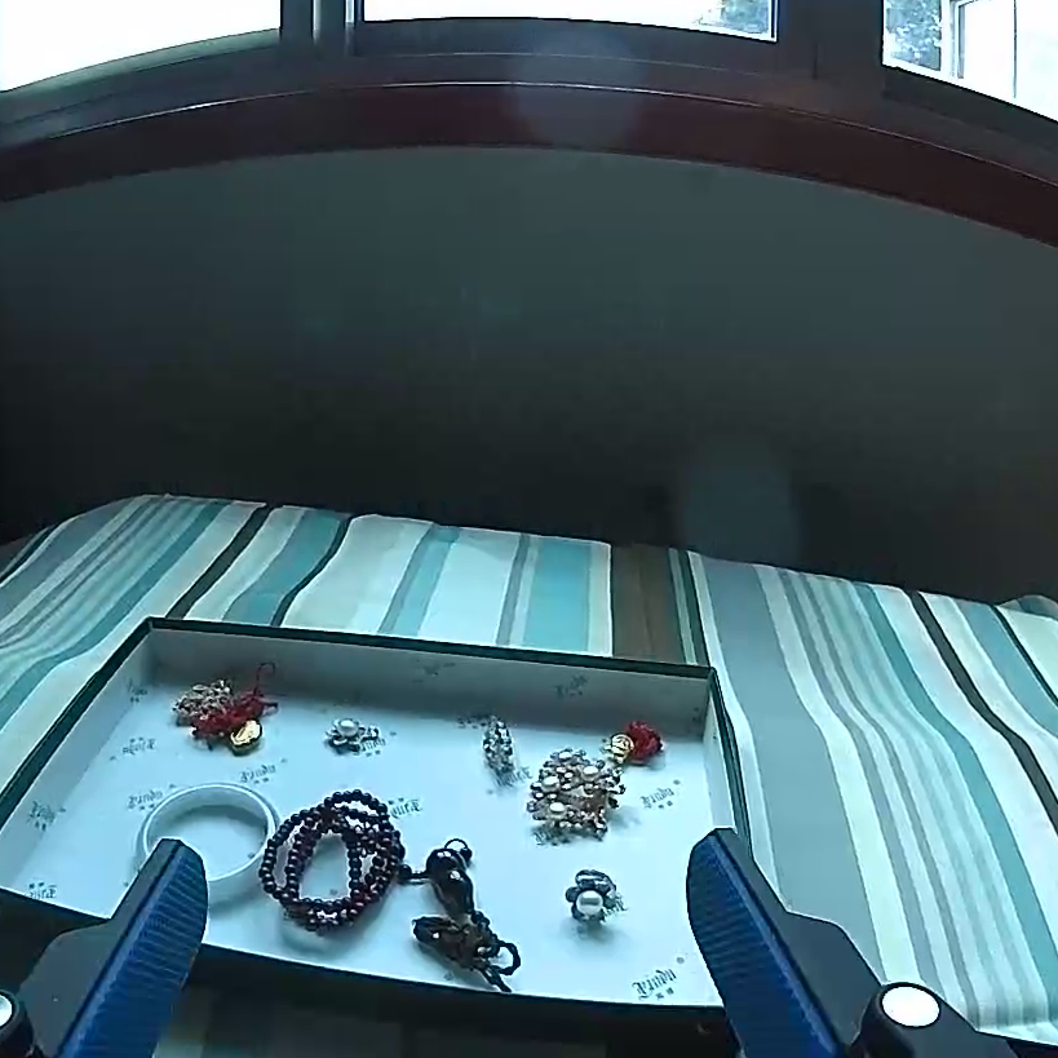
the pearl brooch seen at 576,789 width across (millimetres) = 40
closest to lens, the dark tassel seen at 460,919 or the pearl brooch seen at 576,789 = dark tassel
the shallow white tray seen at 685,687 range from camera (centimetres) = 41.6
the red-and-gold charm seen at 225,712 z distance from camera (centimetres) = 42.4
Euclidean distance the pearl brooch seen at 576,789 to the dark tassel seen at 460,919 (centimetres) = 9.1
